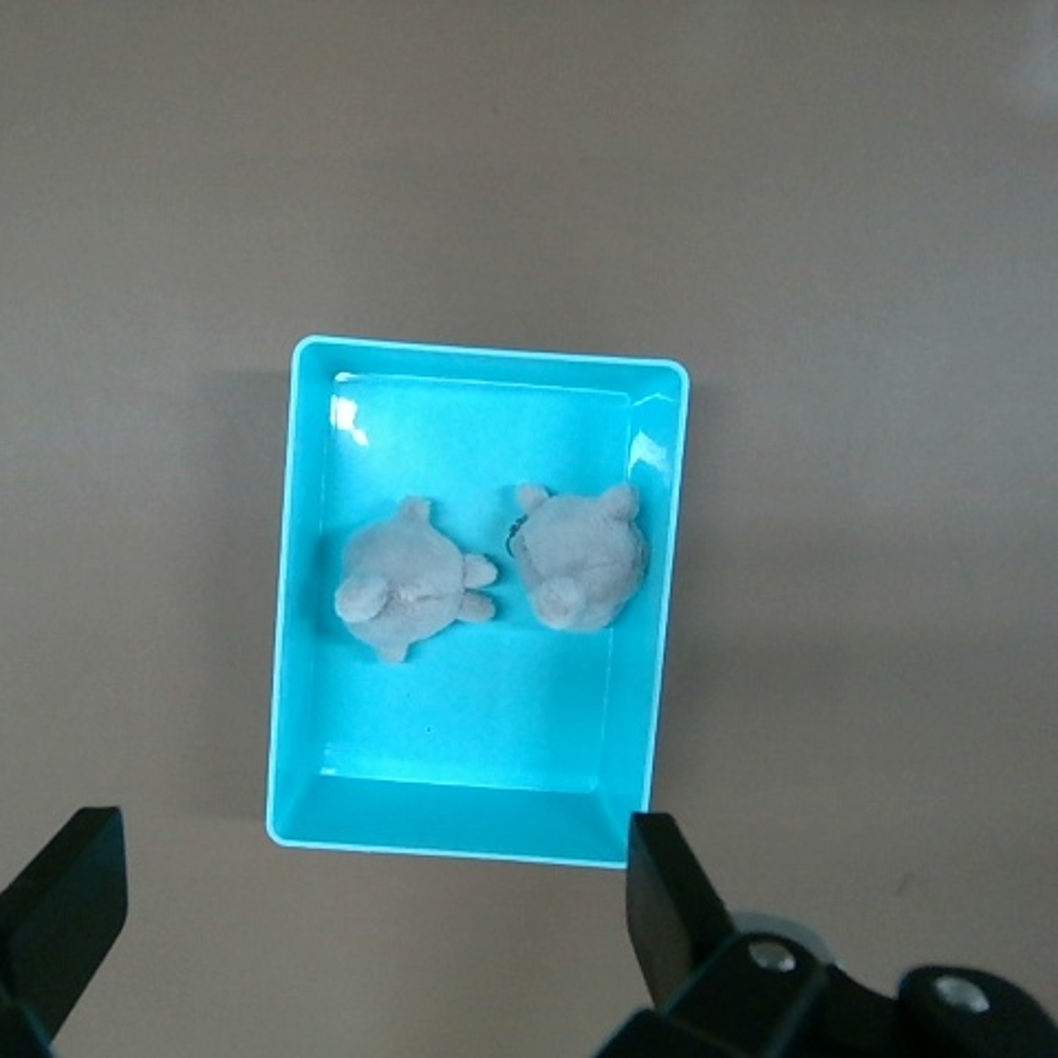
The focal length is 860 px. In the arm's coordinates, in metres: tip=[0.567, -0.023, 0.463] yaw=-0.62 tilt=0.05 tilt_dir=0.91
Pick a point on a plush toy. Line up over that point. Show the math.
Plush toy: at (402, 594)
Going straight down, the gripper lands at: (415, 606)
Error right in the image: about -0.009 m
Error up in the image: about 0.009 m
Image right, in the arm's axes = (cos(yaw), sin(yaw)) = (cos(-0.62), sin(-0.62)) = (0.814, -0.581)
Image up, in the arm's axes = (-sin(yaw), cos(yaw)) = (0.581, 0.814)
Move = error right * image right + error up * image up = -0.009 * (0.814, -0.581) + 0.009 * (0.581, 0.814) = (-0.002, 0.013) m
New position = tip + move = (0.567, -0.023) + (-0.002, 0.013) = (0.565, -0.010) m
Distance to move = sqrt((-0.002)^2 + 0.013^2) = 0.013 m
Lined up before moving (within 0.02 m)? 0.013 < 0.02, so yes
